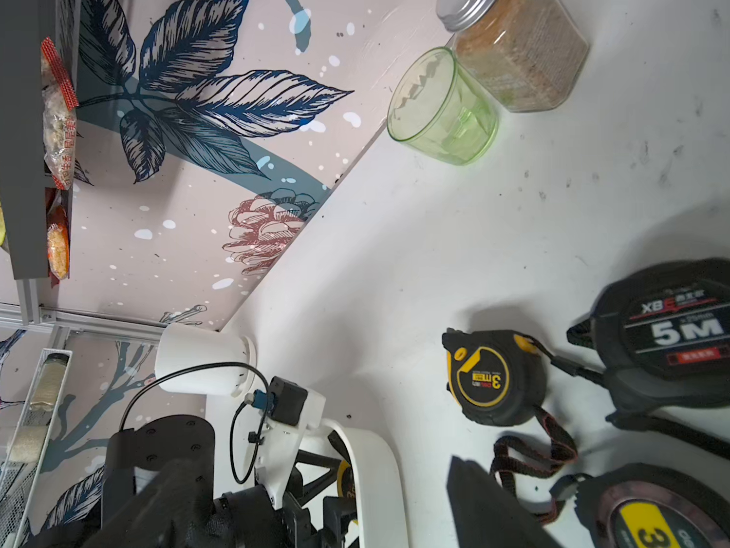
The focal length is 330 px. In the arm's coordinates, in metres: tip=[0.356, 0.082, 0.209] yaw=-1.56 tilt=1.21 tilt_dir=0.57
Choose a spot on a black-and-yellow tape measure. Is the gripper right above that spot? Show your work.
Black-and-yellow tape measure: pixel (497, 384)
Going straight down, the gripper lands at: (593, 469)
Offset right in the image ≈ -0.028 m
Offset up in the image ≈ 0.048 m
Image right, in the arm's axes = (cos(yaw), sin(yaw)) = (cos(-1.56), sin(-1.56)) = (0.011, -1.000)
Image up, in the arm's axes = (-sin(yaw), cos(yaw)) = (1.000, 0.011)
Move = offset right × image right + offset up × image up = -0.028 × (0.011, -1.000) + 0.048 × (1.000, 0.011) = (0.048, 0.029) m
Target = tip + move = (0.356, 0.082) + (0.048, 0.029) = (0.404, 0.111) m
Length of the move = √(0.048² + 0.029²) = 0.056 m
Lined up (within 0.02 m)? 0.056 ≥ 0.02, so no
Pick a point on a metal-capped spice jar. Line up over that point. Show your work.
Metal-capped spice jar: pixel (519, 45)
Going straight down, the gripper lands at: (593, 469)
Offset right in the image ≈ 0.058 m (measured in the arm's xy plane; from this camera angle, the point appears left of the landing spot)
Offset up in the image ≈ 0.234 m
Image right, in the arm's axes = (cos(yaw), sin(yaw)) = (cos(-1.56), sin(-1.56)) = (0.011, -1.000)
Image up, in the arm's axes = (-sin(yaw), cos(yaw)) = (1.000, 0.011)
Move = offset right × image right + offset up × image up = 0.058 × (0.011, -1.000) + 0.234 × (1.000, 0.011) = (0.235, -0.055) m
Target = tip + move = (0.356, 0.082) + (0.235, -0.055) = (0.591, 0.027) m
Length of the move = √(0.235² + (-0.055)²) = 0.241 m
Lined up before moving (within 0.02 m)? 0.241 ≥ 0.02, so no
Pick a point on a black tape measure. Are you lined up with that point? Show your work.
Black tape measure: pixel (665, 529)
Going straight down, the gripper lands at: (593, 469)
Offset right in the image ≈ 0.034 m
Offset up in the image ≈ -0.020 m
Image right, in the arm's axes = (cos(yaw), sin(yaw)) = (cos(-1.56), sin(-1.56)) = (0.011, -1.000)
Image up, in the arm's axes = (-sin(yaw), cos(yaw)) = (1.000, 0.011)
Move = offset right × image right + offset up × image up = 0.034 × (0.011, -1.000) + (-0.020) × (1.000, 0.011) = (-0.020, -0.034) m
Target = tip + move = (0.356, 0.082) + (-0.020, -0.034) = (0.336, 0.048) m
Length of the move = √((-0.020)² + (-0.034)²) = 0.039 m
Lined up (within 0.02 m)? 0.039 ≥ 0.02, so no
